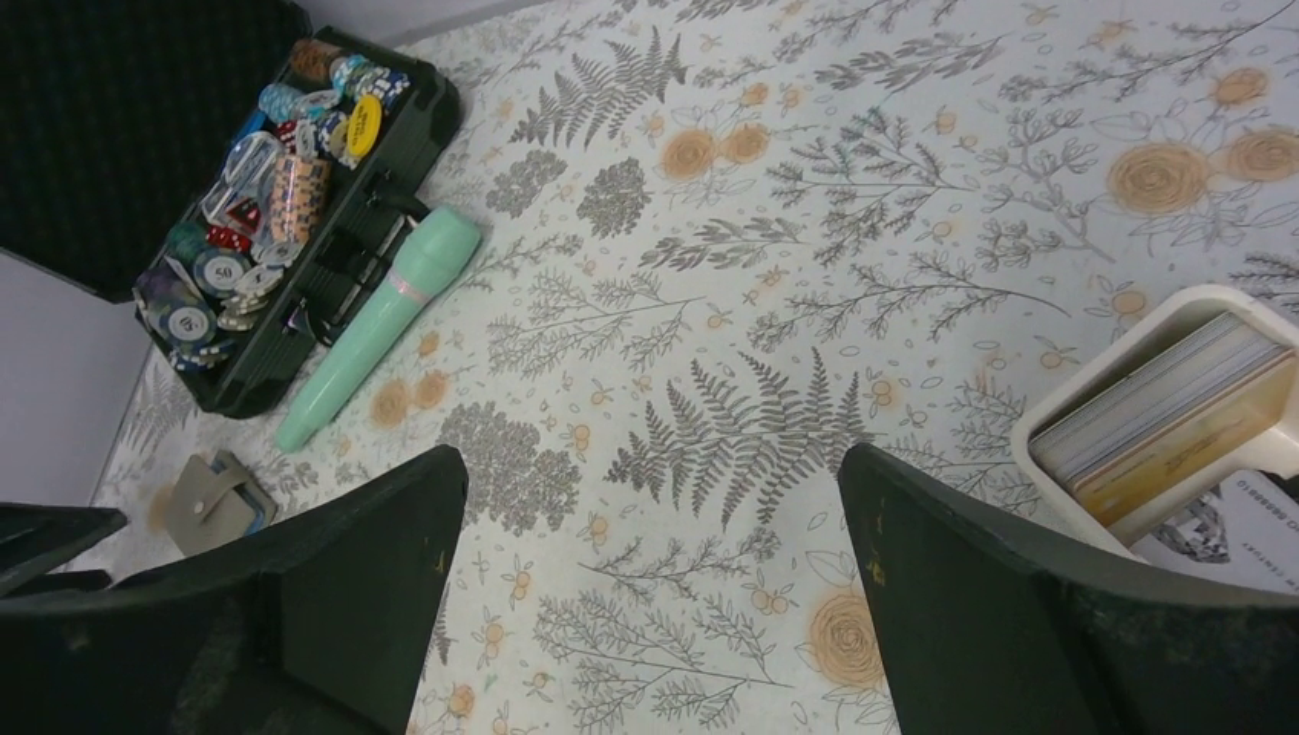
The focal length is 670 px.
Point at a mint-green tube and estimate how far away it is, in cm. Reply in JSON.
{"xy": [435, 253], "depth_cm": 48.0}
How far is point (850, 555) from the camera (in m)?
0.326
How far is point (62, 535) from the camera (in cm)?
41.8
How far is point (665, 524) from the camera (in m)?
0.373
